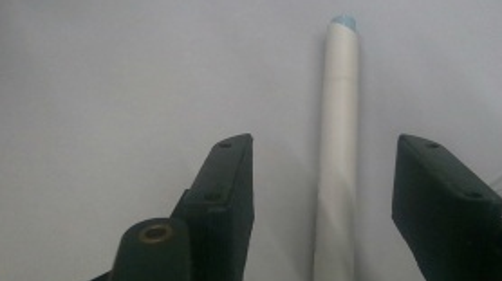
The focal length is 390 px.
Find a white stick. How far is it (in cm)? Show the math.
Pixel: (333, 254)
Endpoints: (319, 186), (355, 187)
Size in the image = sqrt((355 - 319)^2 + (187 - 186)^2) = 36 px
True size: about 1.2 cm
Distance from the camera = focal length * true size / size in the image = 390 * 1.2 / 36 = 13.0 cm
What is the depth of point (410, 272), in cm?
12.8
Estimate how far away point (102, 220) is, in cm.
13.3
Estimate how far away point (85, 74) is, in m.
0.151
